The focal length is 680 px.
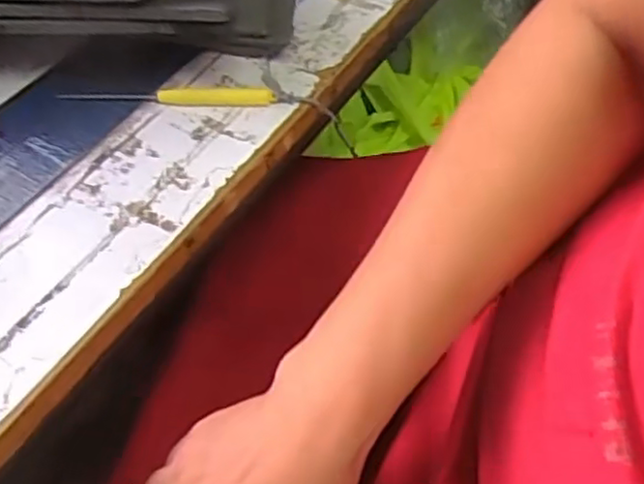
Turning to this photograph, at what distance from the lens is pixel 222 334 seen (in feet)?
1.60

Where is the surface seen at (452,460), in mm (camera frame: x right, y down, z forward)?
(61, 102, 320)

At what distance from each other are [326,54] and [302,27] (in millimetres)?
35

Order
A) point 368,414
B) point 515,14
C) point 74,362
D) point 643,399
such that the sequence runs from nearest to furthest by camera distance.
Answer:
point 643,399 → point 368,414 → point 74,362 → point 515,14

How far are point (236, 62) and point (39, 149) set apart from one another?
14.3cm

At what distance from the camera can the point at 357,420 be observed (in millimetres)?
291

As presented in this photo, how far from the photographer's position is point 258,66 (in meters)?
0.47

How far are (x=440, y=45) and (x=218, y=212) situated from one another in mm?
737

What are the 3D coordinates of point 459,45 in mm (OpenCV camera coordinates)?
(213, -302, 1054)

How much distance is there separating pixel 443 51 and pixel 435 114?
9.6 cm

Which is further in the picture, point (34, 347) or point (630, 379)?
point (34, 347)

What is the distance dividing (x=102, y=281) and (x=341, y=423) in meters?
0.16

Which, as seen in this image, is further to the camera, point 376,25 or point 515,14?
point 515,14

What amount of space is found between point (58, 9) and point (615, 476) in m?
0.38

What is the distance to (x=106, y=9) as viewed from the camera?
0.40m

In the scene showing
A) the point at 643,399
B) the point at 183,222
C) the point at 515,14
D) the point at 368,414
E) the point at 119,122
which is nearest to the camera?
the point at 643,399

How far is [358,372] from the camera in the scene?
293 mm

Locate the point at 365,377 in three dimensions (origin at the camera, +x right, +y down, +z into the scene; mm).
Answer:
(19, 58, 293)

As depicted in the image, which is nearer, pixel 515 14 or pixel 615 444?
pixel 615 444

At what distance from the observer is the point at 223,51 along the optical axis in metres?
0.48

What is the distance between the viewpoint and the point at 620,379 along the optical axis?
0.24 meters

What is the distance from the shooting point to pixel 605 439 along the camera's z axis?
0.785 ft

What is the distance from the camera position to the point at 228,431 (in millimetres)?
316
